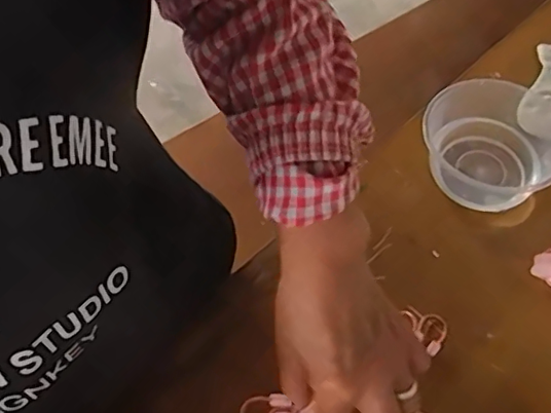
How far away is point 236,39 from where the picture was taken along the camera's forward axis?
326 mm

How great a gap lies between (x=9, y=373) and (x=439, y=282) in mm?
325

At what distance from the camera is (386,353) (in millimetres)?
343

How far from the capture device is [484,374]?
0.414m

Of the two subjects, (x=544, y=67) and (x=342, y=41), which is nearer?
(x=342, y=41)

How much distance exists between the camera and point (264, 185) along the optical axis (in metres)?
0.336

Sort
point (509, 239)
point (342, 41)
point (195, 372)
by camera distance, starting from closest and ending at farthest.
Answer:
point (342, 41), point (195, 372), point (509, 239)

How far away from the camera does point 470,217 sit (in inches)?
18.97

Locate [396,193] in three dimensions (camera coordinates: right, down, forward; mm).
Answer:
(107, -11, 502)

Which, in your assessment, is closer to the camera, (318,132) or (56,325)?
(56,325)

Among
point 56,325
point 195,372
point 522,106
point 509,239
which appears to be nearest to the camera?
point 56,325

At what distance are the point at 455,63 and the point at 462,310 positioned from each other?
564 millimetres

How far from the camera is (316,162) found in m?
0.323

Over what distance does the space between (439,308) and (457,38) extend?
57.4 cm

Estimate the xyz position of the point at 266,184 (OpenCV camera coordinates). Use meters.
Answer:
(-0.005, -0.013, 0.335)

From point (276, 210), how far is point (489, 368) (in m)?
0.216

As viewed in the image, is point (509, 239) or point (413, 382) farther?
point (509, 239)

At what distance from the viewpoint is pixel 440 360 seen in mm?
424

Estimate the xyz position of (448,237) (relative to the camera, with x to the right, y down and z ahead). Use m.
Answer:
(0.145, 0.026, 0.473)

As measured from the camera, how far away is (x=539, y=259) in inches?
17.61

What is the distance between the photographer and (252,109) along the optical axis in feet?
1.068

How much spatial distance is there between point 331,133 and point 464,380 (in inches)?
8.61

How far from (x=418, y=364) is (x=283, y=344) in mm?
86
